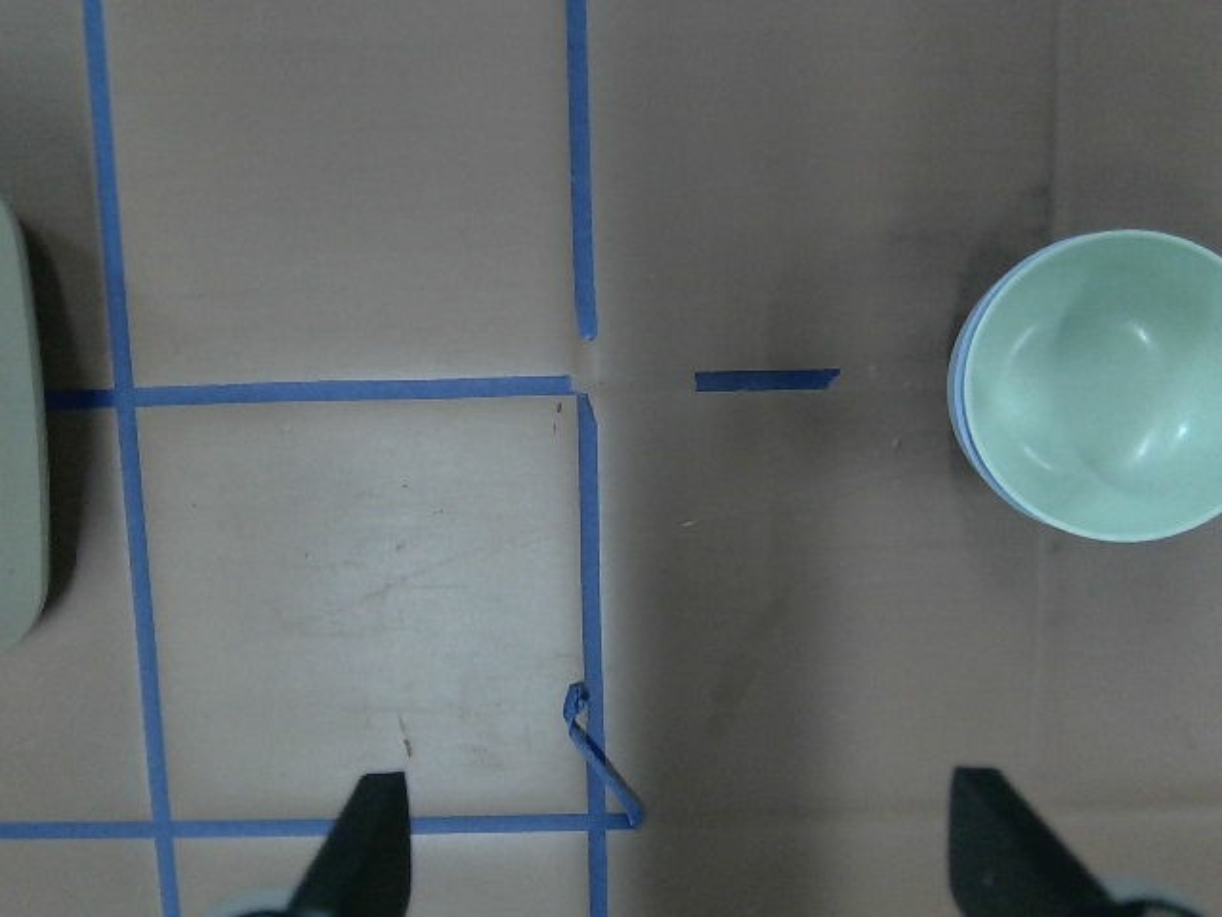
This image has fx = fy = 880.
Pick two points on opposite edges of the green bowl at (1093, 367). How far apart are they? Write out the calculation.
Actual size: about 13.5 cm
Opposite edges: (1092, 235), (1092, 537)
Size in pixels = 537 - 235 = 302 px
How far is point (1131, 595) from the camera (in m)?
0.47
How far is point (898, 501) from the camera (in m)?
0.46
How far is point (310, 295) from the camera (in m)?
0.45
